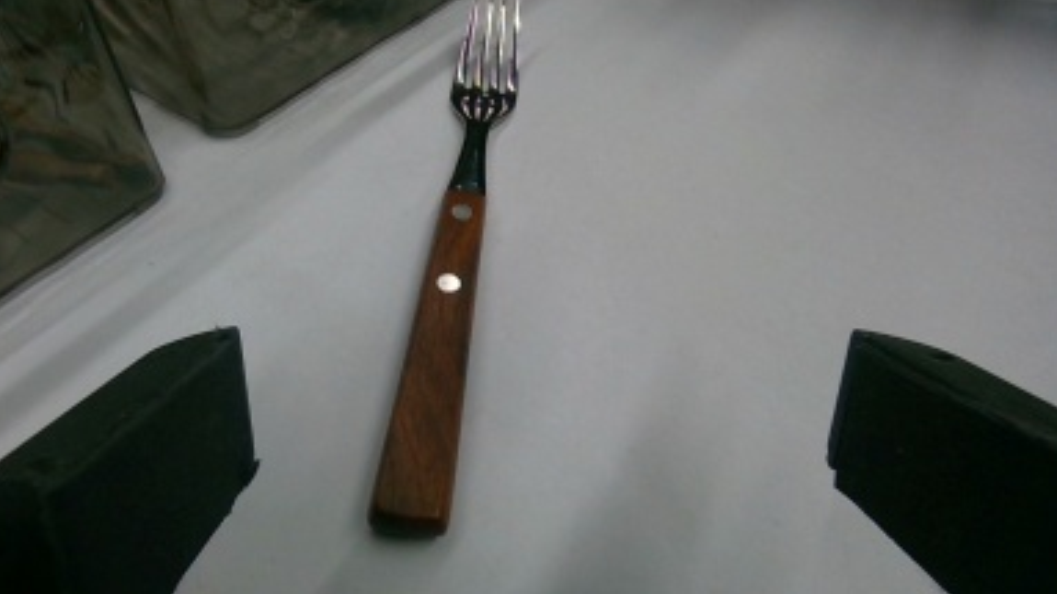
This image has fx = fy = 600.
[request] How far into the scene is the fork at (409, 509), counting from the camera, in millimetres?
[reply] 121 millimetres
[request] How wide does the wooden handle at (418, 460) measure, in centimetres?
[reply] 1.4 centimetres
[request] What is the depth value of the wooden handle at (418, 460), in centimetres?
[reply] 12.8 centimetres
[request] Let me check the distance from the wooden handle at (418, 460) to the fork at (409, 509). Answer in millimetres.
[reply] 11 millimetres
